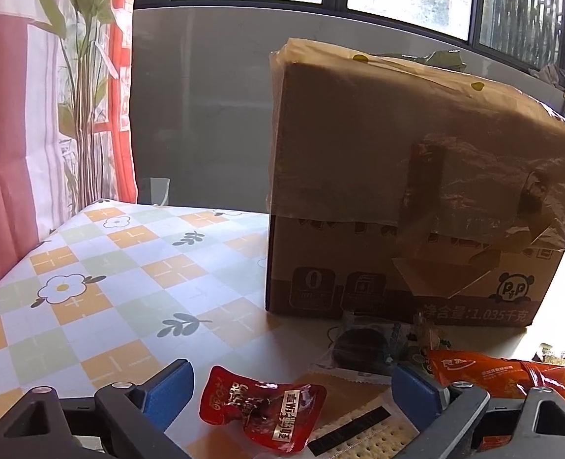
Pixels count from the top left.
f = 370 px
Give me the range from the camera to the spot at pixel x=260, y=35. I need it in feet. Return JSON. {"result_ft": 4.3}
Give me the range from the camera to the spot at pixel x=207, y=41. I need it in feet. Return JSON. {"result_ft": 4.3}
Give me the range from the camera to the spot at pixel x=225, y=275. I need it in feet. Return JSON. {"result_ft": 1.3}
Give me the range from the camera to the spot at pixel x=384, y=11. I need it in feet. Return JSON. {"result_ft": 4.8}
Give me the range from the camera to the spot at pixel x=153, y=69. I need it in feet. Return JSON. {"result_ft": 4.3}
Give me the range from the camera to the spot at pixel x=281, y=191. I need it in feet. Return JSON. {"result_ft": 0.9}
please estimate depth for the spot at pixel x=105, y=222
I need it in feet. Return JSON. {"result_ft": 1.6}
